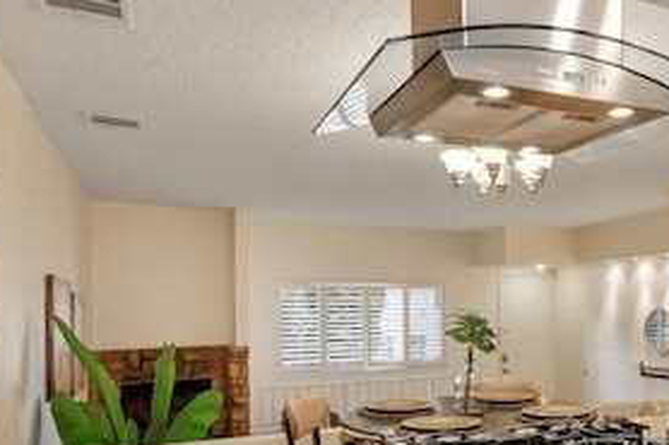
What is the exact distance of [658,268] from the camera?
6.07 meters

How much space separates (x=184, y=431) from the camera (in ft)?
10.9

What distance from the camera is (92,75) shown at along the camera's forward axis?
3.17 metres

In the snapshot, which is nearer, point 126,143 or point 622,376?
point 126,143

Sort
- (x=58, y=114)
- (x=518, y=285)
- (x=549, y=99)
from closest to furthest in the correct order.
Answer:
(x=549, y=99), (x=58, y=114), (x=518, y=285)

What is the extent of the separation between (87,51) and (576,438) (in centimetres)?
236

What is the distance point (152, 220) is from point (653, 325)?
504cm

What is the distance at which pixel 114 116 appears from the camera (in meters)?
3.80

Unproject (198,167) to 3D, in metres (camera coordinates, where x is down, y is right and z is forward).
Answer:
(-0.35, -0.85, 4.94)

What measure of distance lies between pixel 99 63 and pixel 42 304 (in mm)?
1675

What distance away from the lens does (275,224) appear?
7450 mm

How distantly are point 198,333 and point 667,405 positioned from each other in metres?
4.51

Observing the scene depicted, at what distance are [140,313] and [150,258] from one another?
0.53 meters

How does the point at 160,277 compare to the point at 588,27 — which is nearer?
the point at 588,27

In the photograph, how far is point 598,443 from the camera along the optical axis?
1.40m

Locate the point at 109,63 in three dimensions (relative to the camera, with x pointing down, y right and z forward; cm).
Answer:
(-61, -83, 300)

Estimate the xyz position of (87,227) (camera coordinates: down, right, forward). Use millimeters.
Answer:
(96, -2042, 6496)

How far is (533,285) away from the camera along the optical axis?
8.01 metres

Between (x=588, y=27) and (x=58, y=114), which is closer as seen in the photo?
(x=588, y=27)

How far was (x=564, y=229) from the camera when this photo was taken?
24.3ft

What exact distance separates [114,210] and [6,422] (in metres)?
3.84

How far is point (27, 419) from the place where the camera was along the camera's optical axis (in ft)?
11.9

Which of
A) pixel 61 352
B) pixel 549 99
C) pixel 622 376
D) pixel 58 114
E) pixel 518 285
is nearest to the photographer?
pixel 549 99
